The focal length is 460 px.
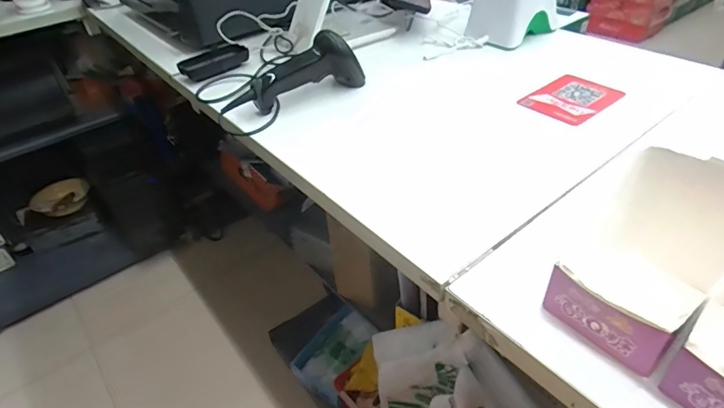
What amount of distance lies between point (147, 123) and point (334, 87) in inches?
30.16

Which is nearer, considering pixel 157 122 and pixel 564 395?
pixel 564 395

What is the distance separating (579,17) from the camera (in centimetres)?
88.3

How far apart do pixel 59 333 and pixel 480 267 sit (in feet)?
4.61

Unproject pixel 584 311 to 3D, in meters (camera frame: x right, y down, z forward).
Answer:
(0.156, 0.075, 0.322)

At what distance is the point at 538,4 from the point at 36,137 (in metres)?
1.15

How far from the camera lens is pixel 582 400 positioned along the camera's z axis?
1.026ft

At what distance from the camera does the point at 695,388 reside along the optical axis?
27.6cm

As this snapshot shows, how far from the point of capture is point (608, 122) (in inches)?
21.95

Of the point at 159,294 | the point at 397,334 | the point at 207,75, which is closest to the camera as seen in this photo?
the point at 397,334

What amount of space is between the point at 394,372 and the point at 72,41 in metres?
1.10

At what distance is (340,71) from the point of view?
2.193 ft

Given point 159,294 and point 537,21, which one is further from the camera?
point 159,294

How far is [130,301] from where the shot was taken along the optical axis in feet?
4.54

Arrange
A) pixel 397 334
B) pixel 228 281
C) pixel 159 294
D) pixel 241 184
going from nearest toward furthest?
pixel 397 334 → pixel 241 184 → pixel 159 294 → pixel 228 281

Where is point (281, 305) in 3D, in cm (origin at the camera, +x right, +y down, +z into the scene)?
(-30.6, 38.4, 173.5)

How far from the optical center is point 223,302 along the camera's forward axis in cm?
168.3

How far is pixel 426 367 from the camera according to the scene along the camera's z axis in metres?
0.57

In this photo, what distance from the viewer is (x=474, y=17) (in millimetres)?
789

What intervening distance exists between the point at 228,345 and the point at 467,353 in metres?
1.06

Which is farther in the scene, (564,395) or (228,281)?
(228,281)

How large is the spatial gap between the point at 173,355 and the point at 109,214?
47.6cm

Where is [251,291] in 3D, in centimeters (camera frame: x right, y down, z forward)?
(-40.4, 31.9, 168.1)
